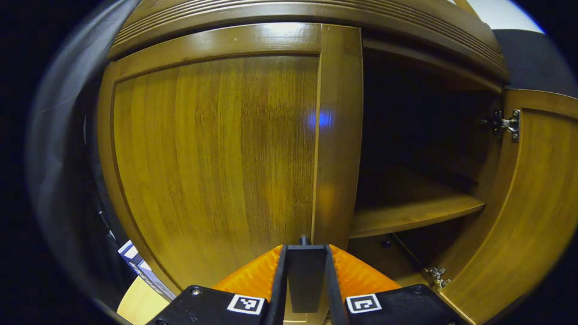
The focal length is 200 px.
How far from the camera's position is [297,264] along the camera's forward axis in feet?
0.442

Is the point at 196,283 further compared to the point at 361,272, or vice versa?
the point at 196,283

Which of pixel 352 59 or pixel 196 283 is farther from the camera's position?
pixel 196 283

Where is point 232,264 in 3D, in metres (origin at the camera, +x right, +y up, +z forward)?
(-0.066, -0.128, 0.179)

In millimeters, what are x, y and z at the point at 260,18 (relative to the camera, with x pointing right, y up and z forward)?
(-27, 131, 111)

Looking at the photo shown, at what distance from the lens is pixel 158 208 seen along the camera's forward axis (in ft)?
0.531

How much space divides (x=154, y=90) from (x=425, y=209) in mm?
339

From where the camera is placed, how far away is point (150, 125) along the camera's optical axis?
0.449 ft

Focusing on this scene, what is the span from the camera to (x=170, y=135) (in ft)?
0.460

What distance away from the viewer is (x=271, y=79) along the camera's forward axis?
4.99 inches

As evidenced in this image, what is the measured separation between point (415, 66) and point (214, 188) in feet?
0.779

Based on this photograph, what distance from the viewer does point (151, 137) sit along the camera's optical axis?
140 millimetres

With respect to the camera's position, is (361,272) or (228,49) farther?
(228,49)

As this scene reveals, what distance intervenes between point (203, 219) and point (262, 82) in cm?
14.6

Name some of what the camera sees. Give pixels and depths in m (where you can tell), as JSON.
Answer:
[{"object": "wooden shelf", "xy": [414, 212], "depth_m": 0.198}, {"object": "brown wooden shoe cabinet", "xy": [306, 8]}, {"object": "dark handle", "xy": [305, 278], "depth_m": 0.137}]

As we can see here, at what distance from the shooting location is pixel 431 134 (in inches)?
13.16

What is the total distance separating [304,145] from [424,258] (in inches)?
17.95

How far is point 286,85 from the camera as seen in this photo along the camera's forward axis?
12.9 cm
